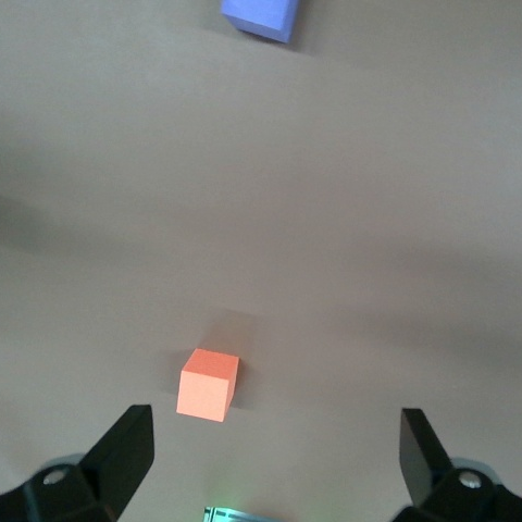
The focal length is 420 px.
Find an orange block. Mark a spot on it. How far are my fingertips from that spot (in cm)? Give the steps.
Where the fingertips would meet: pixel (280, 415), depth ≈ 16.4 cm
Orange block: pixel (208, 377), depth ≈ 51.9 cm
Forward = object depth - fingertip depth = 51.9 - 16.4 = 35.5 cm
Right of the fingertips ≈ -11.3 cm
Down from the fingertips ≈ 8.3 cm
Distance = √(forward² + right² + down²) = √(35.5² + (-11.3)² + 8.3²) = 38.2 cm
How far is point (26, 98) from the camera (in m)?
0.483
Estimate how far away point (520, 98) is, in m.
0.459
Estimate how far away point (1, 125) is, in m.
0.494
